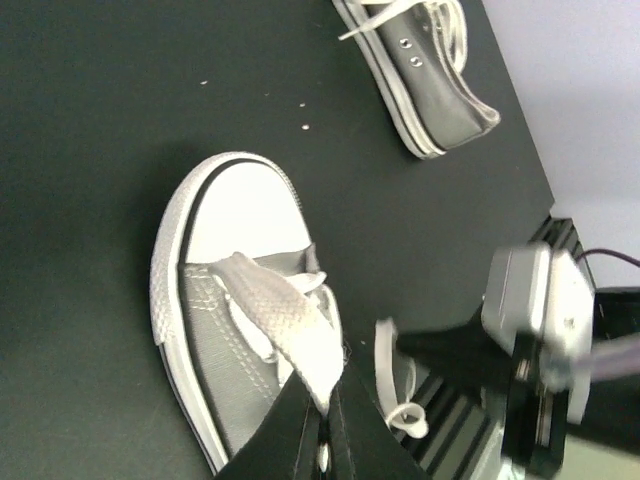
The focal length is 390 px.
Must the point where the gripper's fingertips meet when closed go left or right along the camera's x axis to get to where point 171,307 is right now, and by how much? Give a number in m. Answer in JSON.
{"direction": "left", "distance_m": 0.068}

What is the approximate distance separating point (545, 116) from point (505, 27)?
0.506 feet

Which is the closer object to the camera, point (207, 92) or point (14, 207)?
point (14, 207)

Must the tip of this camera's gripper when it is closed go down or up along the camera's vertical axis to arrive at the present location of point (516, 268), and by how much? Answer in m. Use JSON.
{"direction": "up", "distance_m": 0.021}

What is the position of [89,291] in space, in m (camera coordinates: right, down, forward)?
(-0.104, 0.022, 0.175)

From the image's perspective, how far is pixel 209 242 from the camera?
7.11 inches

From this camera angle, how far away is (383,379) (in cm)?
25.4

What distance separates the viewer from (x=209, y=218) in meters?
0.182

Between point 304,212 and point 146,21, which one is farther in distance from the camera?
point 304,212

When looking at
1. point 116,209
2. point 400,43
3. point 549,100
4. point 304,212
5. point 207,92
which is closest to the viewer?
point 116,209

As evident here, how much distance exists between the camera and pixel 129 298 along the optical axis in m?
0.185

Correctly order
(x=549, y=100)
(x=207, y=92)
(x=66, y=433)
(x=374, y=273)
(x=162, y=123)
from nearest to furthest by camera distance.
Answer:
(x=66, y=433), (x=162, y=123), (x=207, y=92), (x=374, y=273), (x=549, y=100)

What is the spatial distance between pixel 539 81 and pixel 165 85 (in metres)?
0.609

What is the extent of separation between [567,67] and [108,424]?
2.342ft

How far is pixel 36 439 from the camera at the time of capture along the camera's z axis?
0.153 meters

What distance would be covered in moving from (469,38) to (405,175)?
314mm

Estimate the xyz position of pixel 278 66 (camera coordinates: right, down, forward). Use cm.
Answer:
(-3.1, -12.8, 28.3)

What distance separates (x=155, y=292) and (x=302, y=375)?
4.95 inches

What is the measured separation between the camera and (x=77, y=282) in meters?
0.172

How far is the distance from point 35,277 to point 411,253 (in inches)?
10.71

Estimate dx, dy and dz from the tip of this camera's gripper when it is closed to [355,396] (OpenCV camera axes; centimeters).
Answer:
(0.5, -0.6, -2.6)

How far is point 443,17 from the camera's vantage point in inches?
12.75

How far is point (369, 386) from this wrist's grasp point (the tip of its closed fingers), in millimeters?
200

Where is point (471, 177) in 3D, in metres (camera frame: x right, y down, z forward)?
(0.176, -0.076, 0.458)

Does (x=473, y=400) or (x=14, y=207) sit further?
(x=473, y=400)

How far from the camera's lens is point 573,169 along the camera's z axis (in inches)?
25.28

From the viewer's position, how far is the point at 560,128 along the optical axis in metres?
0.626
